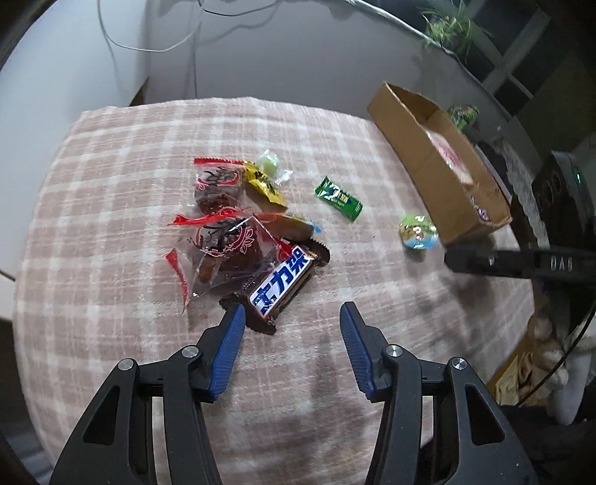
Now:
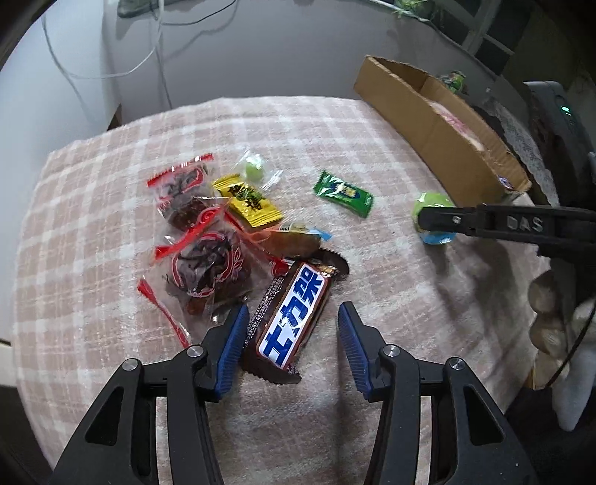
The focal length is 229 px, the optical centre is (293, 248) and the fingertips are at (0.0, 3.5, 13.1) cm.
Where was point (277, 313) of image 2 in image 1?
[269, 275]
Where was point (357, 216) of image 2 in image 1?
[346, 218]
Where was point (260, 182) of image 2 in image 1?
[274, 177]
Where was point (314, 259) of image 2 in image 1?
[305, 245]
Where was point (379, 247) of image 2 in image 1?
[359, 246]
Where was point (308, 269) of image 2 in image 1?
[299, 249]
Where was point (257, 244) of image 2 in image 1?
[266, 228]
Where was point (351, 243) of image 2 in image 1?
[337, 238]
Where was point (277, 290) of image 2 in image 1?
[273, 261]
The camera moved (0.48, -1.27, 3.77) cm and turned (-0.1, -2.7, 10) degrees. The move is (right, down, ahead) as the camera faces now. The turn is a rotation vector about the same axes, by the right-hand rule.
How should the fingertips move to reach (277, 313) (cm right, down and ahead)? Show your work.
Same point in image 1: (269, 275)
Lens distortion: small
Without the rotation = (269, 275) rotated by (0.1, 2.7, -10) degrees = (285, 277)
Disparity in y = 277 - 313 = -36 px
Pixels from centre = 277 - 248 = 29 px
Depth = (focal length × move down - pixels from centre × move ahead) / disparity = (229 × (-1.27) - 29 × 3.77) / (-36) = (-290.83 - 109.33) / (-36) = -400.16 / (-36) = 11.1 cm
Right of the camera ≈ -0.8 cm
Down from the camera ≈ 3.3 cm
From the fingertips = (right, down, depth) - fingertips = (-0.8, 3.3, 11.1) - (0.0, 3.5, 13.1) = (-0.8, -0.2, -2.0) cm
Would the fingertips close on that exact spot? yes
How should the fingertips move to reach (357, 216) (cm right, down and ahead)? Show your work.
Same point in image 1: (346, 218)
Lens distortion: small
Without the rotation = (346, 218) rotated by (0.1, 2.7, -10) degrees = (351, 207)
Disparity in y = 207 - 216 = -9 px, too small to triangulate
Depth by eye ≈ 16.6 cm
Right of the camera ≈ 4.8 cm
Down from the camera ≈ -2.4 cm
From the fingertips = (right, down, depth) - fingertips = (4.8, -2.4, 16.6) - (0.0, 3.5, 13.1) = (4.8, -5.9, 3.5) cm
Would the fingertips close on that exact spot? no
